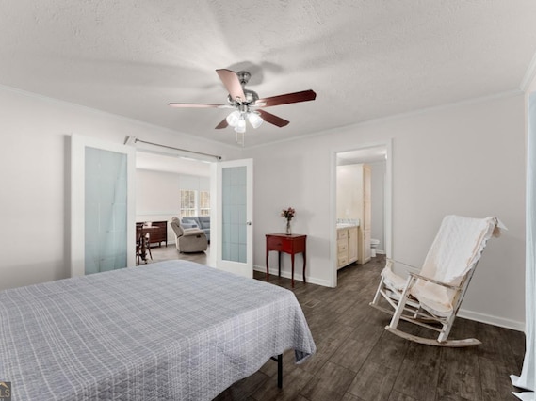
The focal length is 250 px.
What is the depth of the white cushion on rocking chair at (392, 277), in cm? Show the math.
Edges: (382, 270), (405, 289)
Real size ≈ 31.1 cm
Size in pixels = √((405 - 382)² + (289 - 270)²) = 30 px
Depth = focal length × real size / size in pixels = 250 × 31.1 / 30 = 259.2 cm
